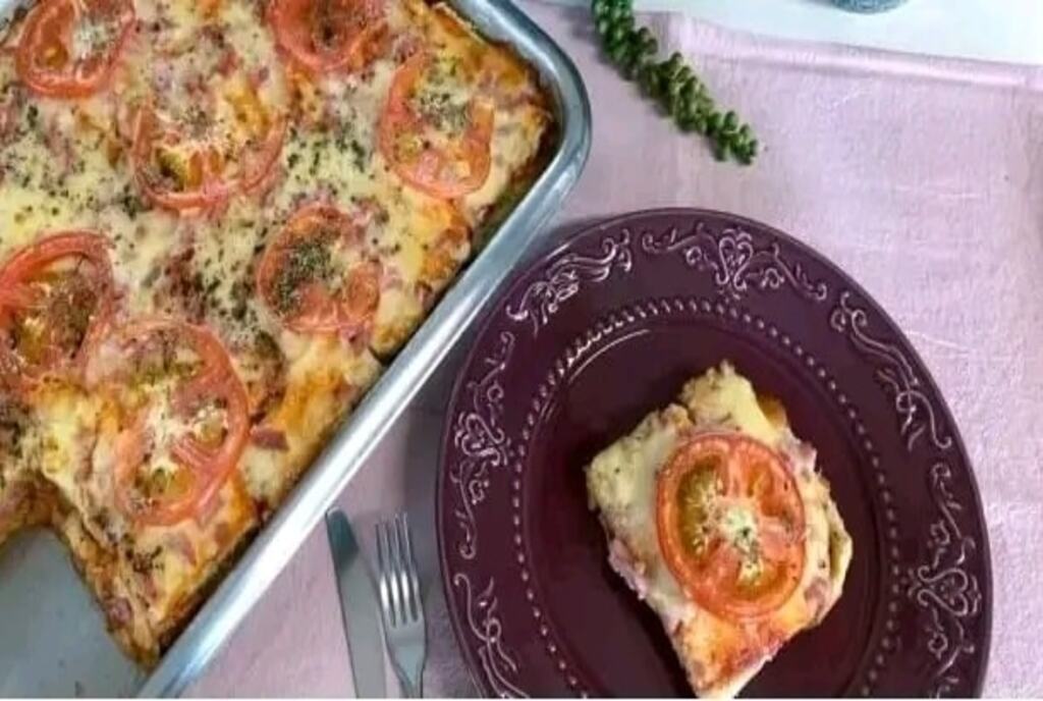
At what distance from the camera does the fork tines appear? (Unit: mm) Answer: Its depth is about 988 millimetres.
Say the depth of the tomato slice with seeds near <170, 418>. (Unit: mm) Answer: Maybe 937 millimetres.
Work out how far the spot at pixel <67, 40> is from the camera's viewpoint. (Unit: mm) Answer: Roughly 986 millimetres.
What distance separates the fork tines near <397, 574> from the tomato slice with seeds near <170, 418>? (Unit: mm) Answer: Around 127 millimetres, point to point.
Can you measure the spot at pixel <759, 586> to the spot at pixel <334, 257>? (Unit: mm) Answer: Somewhere around 230 millimetres.
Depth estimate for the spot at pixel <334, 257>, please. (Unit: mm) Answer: About 966 millimetres.
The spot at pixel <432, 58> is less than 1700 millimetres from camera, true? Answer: Yes.
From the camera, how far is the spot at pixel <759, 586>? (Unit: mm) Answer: About 951 millimetres from the camera.
